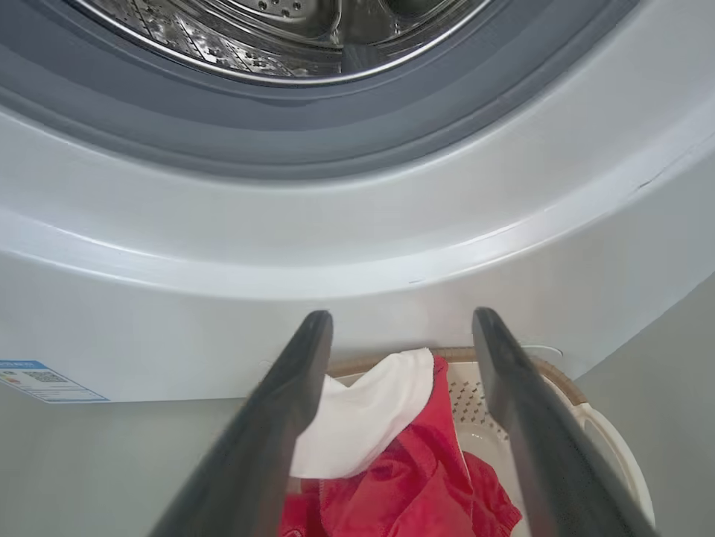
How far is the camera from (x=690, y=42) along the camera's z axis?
0.12 metres

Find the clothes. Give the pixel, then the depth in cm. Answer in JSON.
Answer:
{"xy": [401, 477], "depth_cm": 27.4}

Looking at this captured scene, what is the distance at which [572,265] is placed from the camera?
0.706 ft

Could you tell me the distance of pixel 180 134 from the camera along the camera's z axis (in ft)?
0.56

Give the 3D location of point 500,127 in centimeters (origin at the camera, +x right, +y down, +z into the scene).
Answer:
(6.6, -6.5, 15.8)

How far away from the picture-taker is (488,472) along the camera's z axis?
0.34 m

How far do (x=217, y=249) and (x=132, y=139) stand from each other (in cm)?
7.7

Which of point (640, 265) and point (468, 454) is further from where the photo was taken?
point (468, 454)

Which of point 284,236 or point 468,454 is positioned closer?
point 284,236

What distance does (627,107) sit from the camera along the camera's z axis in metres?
0.14

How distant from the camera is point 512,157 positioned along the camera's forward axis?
17.1 cm

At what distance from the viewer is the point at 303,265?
240mm

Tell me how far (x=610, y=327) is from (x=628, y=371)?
0.19 m

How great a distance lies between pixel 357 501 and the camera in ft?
0.87

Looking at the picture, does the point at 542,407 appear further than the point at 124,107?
No

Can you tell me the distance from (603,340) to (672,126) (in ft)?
0.83

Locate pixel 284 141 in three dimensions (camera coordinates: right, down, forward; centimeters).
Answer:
(-3.4, -6.1, 17.6)

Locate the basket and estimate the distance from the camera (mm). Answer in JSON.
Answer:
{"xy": [595, 418], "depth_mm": 263}

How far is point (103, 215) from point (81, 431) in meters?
0.35
